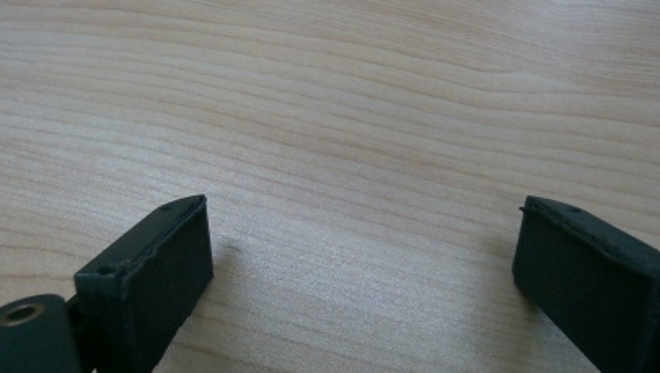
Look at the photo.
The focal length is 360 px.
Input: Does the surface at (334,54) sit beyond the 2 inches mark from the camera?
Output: yes
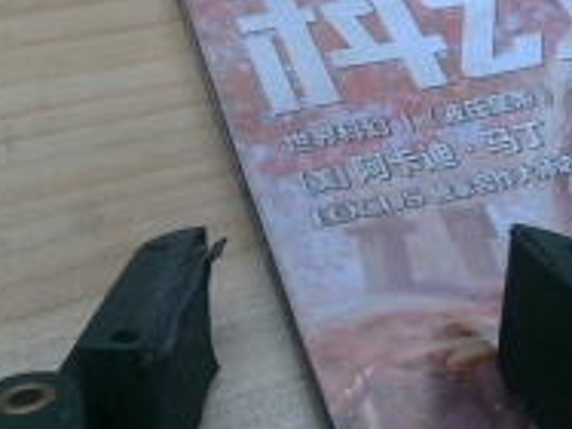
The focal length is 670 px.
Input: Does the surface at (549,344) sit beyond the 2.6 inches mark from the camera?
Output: yes
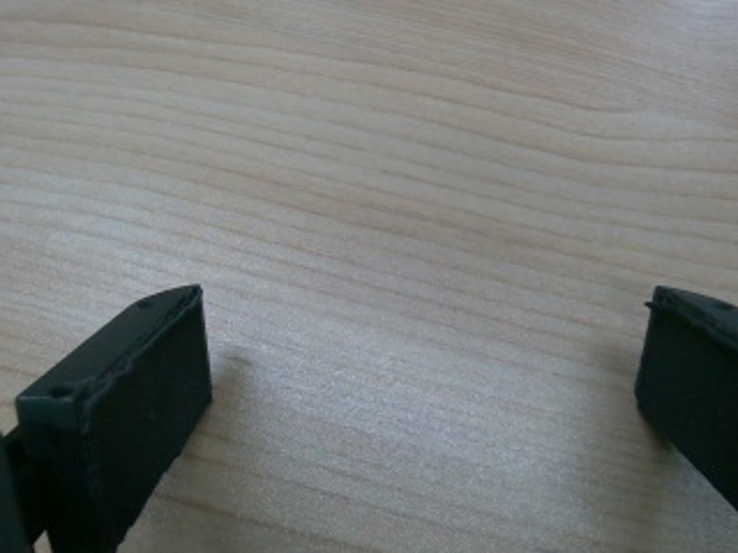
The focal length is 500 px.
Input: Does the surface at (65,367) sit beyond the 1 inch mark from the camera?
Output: yes
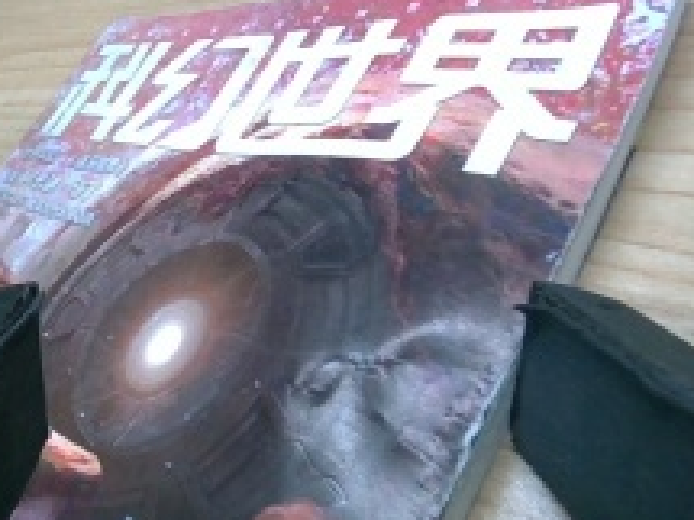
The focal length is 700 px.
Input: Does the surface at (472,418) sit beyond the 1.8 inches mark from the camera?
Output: yes
